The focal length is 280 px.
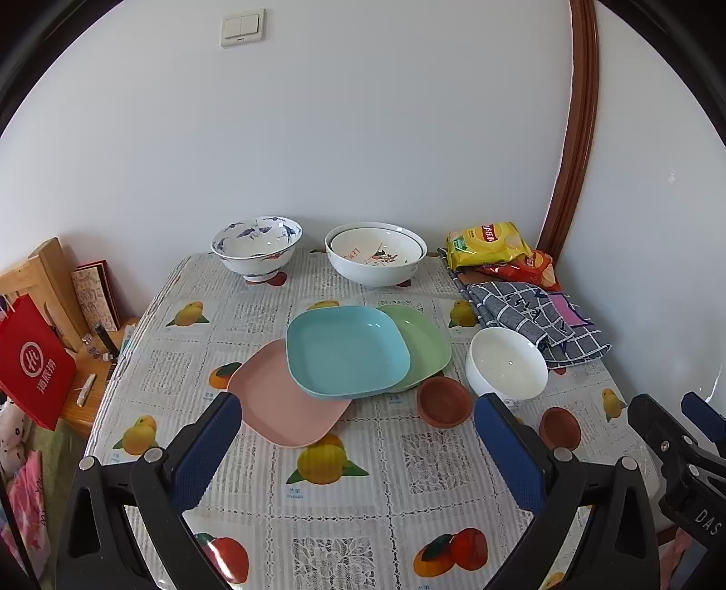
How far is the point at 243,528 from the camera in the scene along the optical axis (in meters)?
0.205

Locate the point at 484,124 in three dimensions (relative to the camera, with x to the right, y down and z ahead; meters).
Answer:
(0.288, -0.438, 0.478)

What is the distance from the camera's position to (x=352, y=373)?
336 millimetres

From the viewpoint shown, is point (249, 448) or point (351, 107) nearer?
point (249, 448)

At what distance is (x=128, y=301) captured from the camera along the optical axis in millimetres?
645

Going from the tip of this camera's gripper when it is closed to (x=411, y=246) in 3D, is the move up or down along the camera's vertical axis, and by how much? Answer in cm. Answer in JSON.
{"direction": "up", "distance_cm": 18.0}

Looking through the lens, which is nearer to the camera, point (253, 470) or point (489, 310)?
point (253, 470)

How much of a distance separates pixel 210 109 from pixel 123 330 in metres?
0.634

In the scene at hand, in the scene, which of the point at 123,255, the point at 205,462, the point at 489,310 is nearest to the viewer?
the point at 205,462

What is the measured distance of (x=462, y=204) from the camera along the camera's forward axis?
60.8 cm

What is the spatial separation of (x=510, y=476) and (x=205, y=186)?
0.682 metres

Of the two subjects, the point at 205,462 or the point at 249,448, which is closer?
the point at 205,462

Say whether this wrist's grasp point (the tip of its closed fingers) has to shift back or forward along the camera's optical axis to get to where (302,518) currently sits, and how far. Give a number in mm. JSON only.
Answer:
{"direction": "forward", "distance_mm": 94}

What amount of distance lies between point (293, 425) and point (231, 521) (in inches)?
5.49

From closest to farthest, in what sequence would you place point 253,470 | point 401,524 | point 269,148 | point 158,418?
1. point 401,524
2. point 253,470
3. point 158,418
4. point 269,148

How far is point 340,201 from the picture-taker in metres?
0.579

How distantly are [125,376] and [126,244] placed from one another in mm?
448

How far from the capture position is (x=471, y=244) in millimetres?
544

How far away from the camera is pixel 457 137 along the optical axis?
50.1 centimetres

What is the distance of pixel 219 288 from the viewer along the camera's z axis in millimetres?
494

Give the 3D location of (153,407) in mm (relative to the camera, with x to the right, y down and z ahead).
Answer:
(-282, 125, 292)

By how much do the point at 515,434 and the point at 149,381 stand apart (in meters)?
0.441

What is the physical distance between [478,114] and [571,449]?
0.659m

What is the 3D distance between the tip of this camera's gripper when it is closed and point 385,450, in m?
0.202

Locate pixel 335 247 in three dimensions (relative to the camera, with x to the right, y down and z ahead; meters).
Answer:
(-0.047, -0.138, 0.543)

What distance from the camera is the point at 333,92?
16.69 inches

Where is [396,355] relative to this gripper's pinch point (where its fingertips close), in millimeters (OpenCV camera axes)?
(46, 13, 208)
